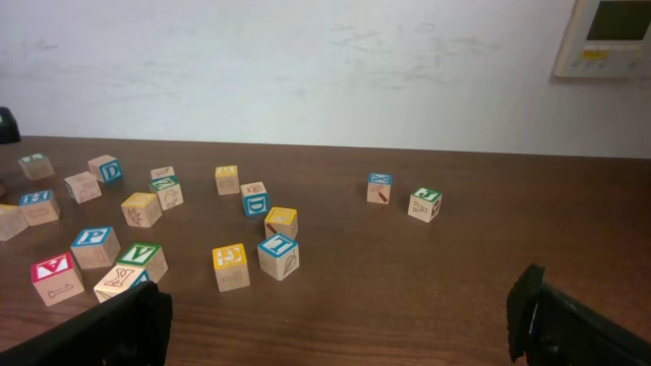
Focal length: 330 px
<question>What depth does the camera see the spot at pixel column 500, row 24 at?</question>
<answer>About 51.6 cm.</answer>
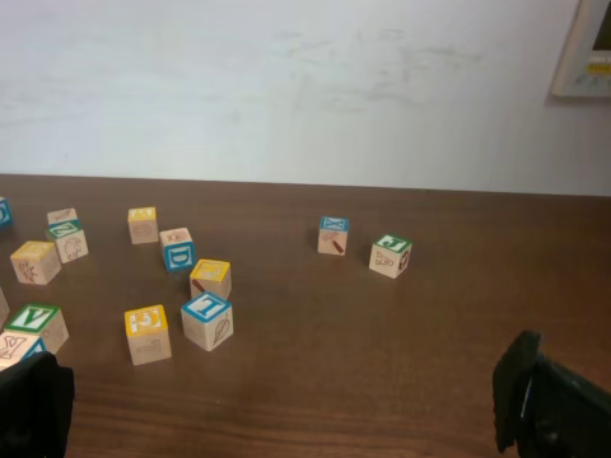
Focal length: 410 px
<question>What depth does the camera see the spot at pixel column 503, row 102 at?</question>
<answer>About 58.8 cm.</answer>
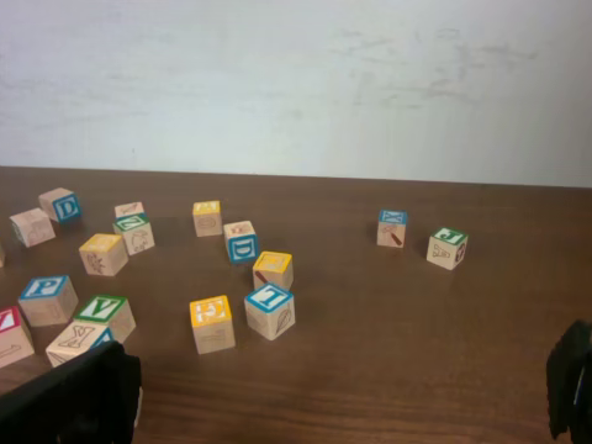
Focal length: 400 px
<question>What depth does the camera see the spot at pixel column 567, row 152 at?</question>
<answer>About 56.5 cm.</answer>
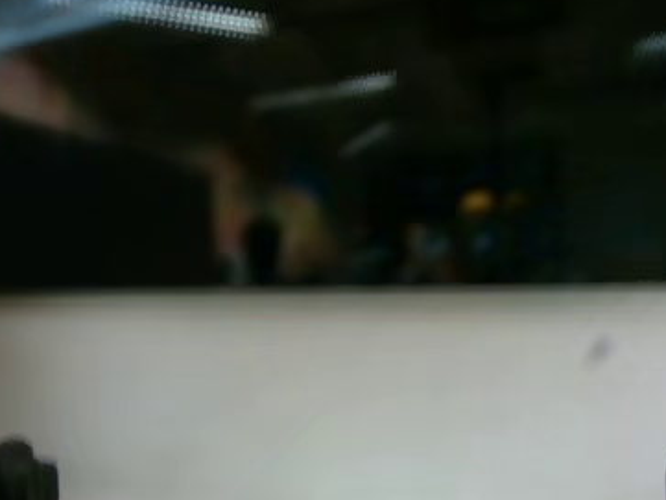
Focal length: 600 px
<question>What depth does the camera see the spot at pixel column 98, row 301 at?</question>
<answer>About 86.9 cm.</answer>
